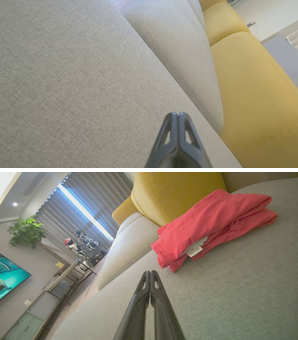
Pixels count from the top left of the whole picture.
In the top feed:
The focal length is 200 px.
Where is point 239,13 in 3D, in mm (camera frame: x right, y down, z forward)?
(1269, -984, 2704)

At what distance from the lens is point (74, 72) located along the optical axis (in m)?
0.22

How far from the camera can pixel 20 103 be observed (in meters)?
0.16

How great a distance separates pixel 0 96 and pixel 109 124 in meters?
0.10

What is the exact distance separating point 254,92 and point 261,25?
149.9 centimetres

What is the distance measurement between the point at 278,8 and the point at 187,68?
2.06 m

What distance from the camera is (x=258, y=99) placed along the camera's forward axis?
83.0 cm

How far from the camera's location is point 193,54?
0.79m

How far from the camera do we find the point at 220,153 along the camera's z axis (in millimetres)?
438

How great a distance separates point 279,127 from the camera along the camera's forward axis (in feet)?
2.19

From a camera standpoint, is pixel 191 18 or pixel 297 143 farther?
pixel 191 18

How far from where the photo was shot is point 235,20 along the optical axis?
176.3 cm

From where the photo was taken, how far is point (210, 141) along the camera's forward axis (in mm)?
424

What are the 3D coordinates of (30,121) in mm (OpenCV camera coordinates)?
(-90, 29, 161)

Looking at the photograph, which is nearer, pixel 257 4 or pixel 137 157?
pixel 137 157

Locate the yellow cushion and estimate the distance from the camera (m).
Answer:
(265,108), 0.763 m

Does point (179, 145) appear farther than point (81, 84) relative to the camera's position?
No
